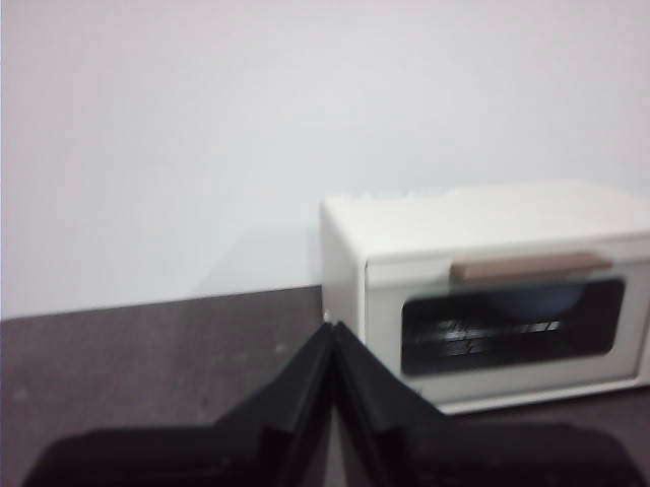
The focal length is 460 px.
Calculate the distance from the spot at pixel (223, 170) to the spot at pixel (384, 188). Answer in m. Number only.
0.256
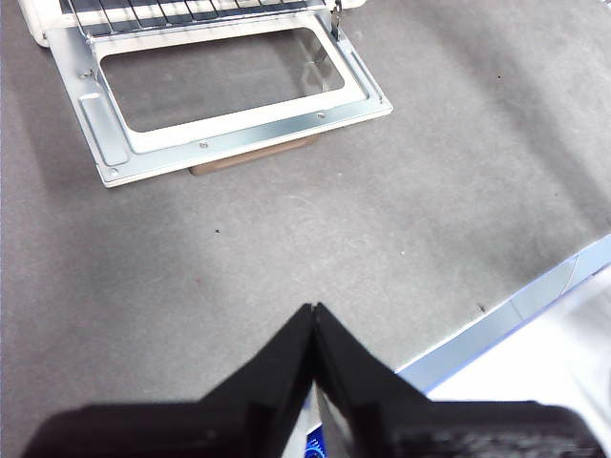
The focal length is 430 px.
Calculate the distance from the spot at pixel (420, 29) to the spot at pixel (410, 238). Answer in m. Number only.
0.318
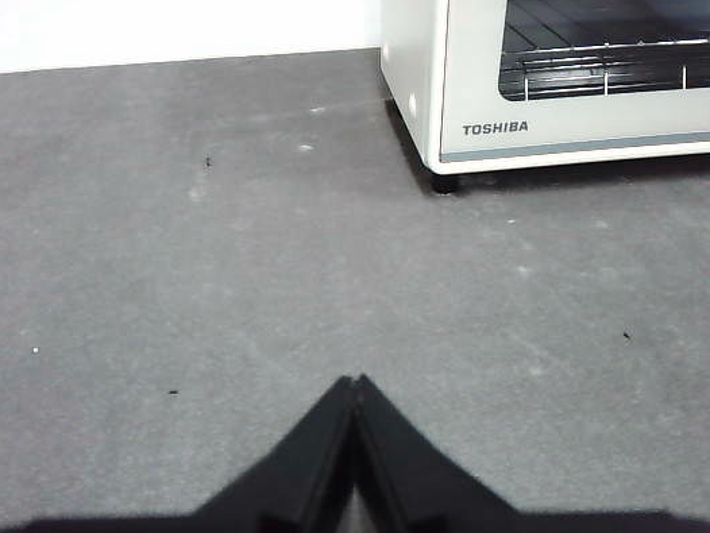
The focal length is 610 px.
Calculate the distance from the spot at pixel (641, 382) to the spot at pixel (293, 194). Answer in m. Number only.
0.249
